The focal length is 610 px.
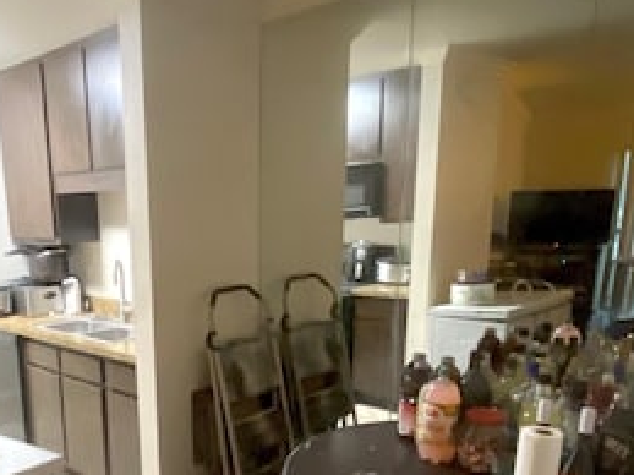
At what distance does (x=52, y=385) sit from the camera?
9.49ft

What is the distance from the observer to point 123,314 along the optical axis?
341cm

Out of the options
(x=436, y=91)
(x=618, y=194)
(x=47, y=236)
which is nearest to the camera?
(x=618, y=194)

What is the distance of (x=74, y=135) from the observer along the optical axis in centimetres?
293

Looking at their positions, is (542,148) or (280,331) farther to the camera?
(280,331)

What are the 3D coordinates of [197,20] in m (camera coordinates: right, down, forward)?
(-0.49, -0.80, 2.49)

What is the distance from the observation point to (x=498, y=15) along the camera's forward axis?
2456 millimetres

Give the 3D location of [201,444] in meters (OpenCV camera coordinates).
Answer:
(-0.50, 0.89, 2.50)

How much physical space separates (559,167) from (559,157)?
30mm

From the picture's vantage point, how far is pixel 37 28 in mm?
2780

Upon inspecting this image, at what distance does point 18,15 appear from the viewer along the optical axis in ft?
8.50

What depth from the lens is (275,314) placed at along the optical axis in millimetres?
2873

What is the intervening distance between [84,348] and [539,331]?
1.84 meters

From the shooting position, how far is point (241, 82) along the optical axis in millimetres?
2703

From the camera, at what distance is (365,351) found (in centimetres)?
307

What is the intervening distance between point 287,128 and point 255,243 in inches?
20.0

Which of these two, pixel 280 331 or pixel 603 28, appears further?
pixel 280 331

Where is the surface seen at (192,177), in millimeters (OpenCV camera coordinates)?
(-515, -224, 2473)

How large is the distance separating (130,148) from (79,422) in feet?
4.58

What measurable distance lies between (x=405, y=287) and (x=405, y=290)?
0.01 metres

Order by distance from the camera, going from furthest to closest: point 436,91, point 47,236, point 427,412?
point 47,236
point 436,91
point 427,412

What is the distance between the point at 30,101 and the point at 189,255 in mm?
1433

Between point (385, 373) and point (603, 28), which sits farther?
point (385, 373)
